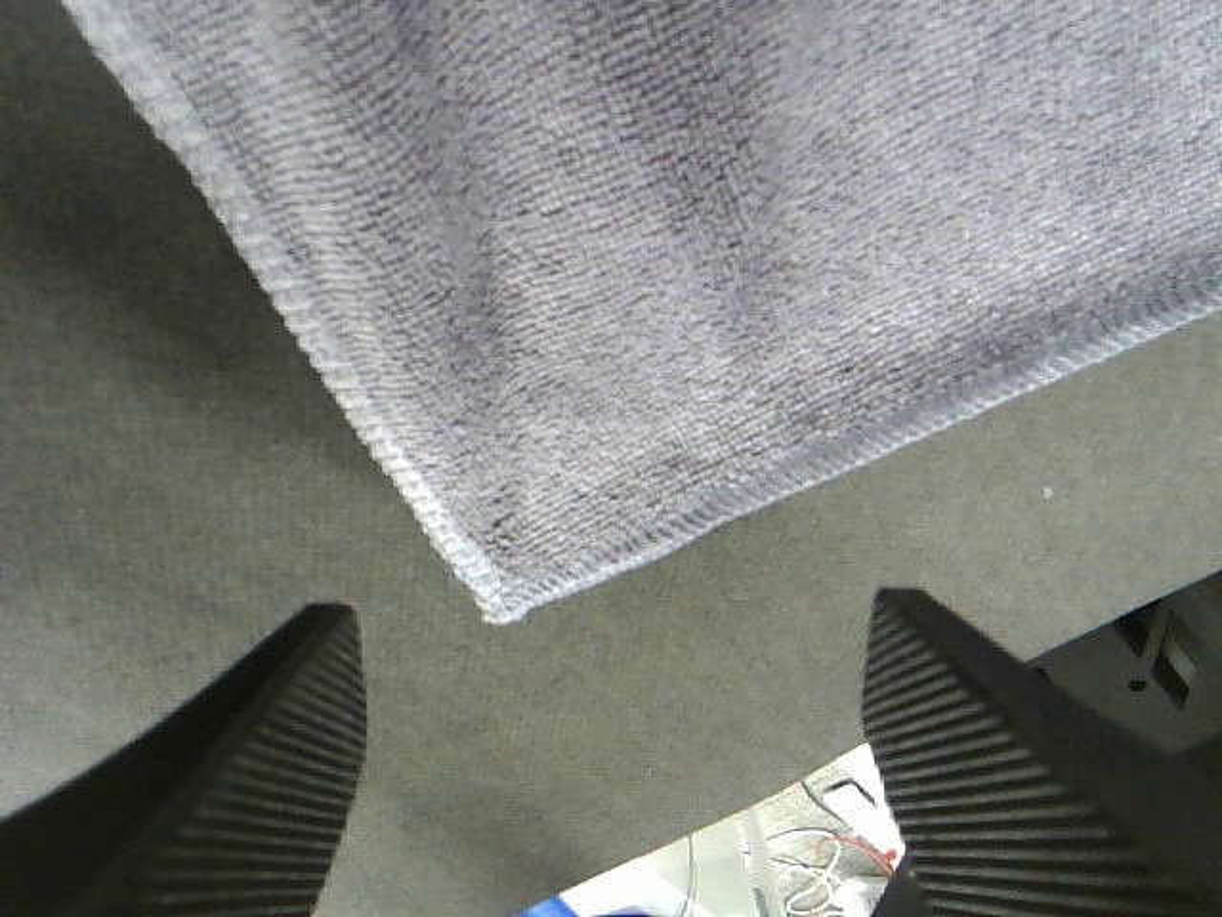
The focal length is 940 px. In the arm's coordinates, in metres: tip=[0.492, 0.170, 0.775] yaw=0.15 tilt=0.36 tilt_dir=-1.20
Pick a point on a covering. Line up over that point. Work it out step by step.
Covering: pixel (516, 430)
Spot straight below the gripper: (585, 448)
Gap right in the picture ≈ -0.010 m
Gap up in the picture ≈ 0.005 m
Picture right, in the arm's axes = (cos(yaw), sin(yaw)) = (cos(0.15), sin(0.15)) = (0.989, 0.149)
Picture up, in the arm's axes = (-sin(yaw), cos(yaw)) = (-0.149, 0.989)
Move = gap right × picture right + gap up × picture up = -0.010 × (0.989, 0.149) + 0.005 × (-0.149, 0.989) = (-0.011, 0.003) m
Target = tip + move = (0.492, 0.170) + (-0.011, 0.003) = (0.481, 0.173) m
Distance to move = √((-0.011)² + 0.003²) = 0.011 m
Lined up already (within 0.02 m)? 0.011 < 0.02, so yes
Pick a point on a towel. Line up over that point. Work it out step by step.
Towel: pixel (726, 251)
Spot straight below the gripper: (585, 448)
Gap right in the picture ≈ 0.020 m
Gap up in the picture ≈ 0.035 m
Picture right, in the arm's axes = (cos(yaw), sin(yaw)) = (cos(0.15), sin(0.15)) = (0.989, 0.149)
Picture up, in the arm's axes = (-sin(yaw), cos(yaw)) = (-0.149, 0.989)
Move = gap right × picture right + gap up × picture up = 0.020 × (0.989, 0.149) + 0.035 × (-0.149, 0.989) = (0.015, 0.038) m
Target = tip + move = (0.492, 0.170) + (0.015, 0.038) = (0.507, 0.208) m
Distance to move = √(0.015² + 0.038²) = 0.041 m
Lined up already (within 0.02 m)? 0.041 ≥ 0.02, so no
